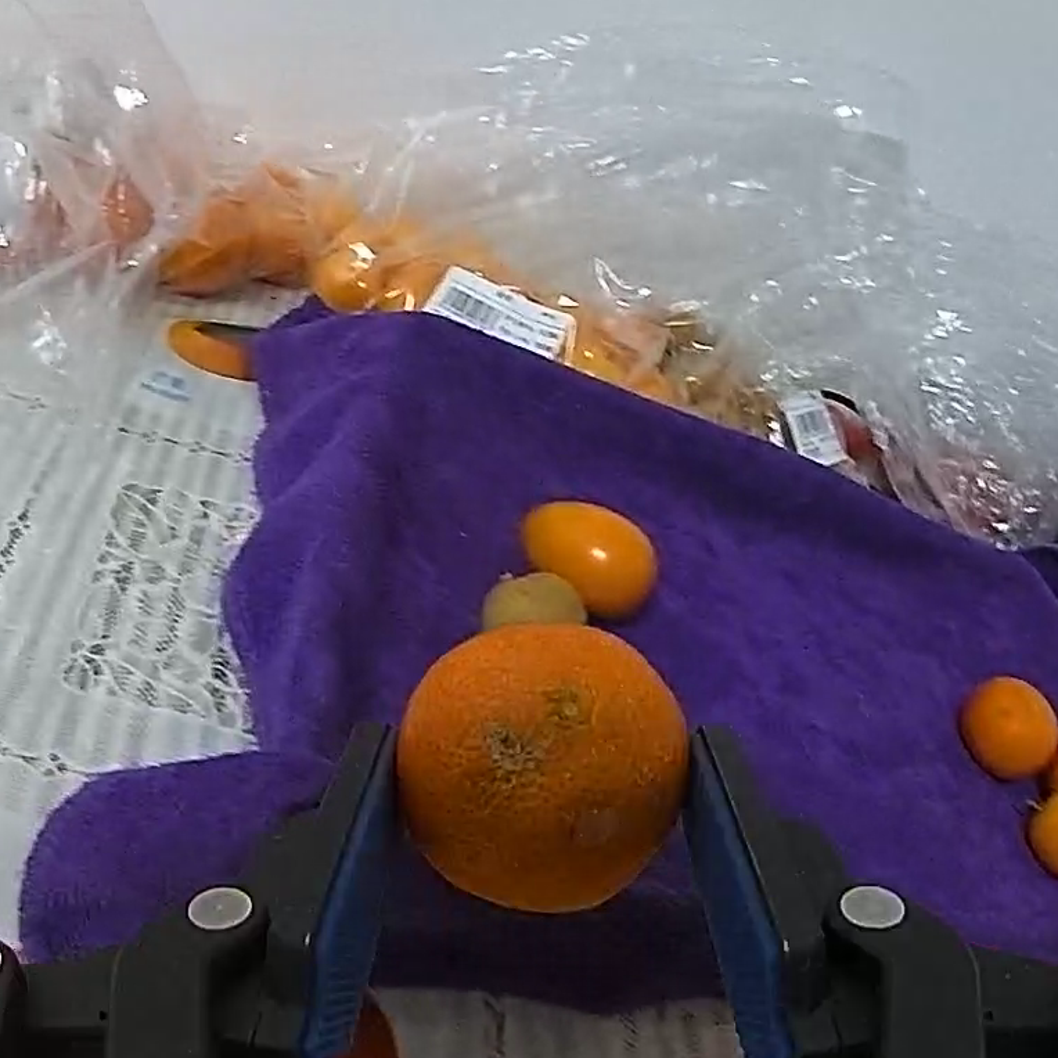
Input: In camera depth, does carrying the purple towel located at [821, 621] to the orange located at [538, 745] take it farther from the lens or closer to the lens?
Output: closer
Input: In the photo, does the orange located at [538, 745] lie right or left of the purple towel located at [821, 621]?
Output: left
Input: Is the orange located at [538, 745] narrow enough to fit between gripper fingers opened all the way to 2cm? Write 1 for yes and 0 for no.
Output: 0
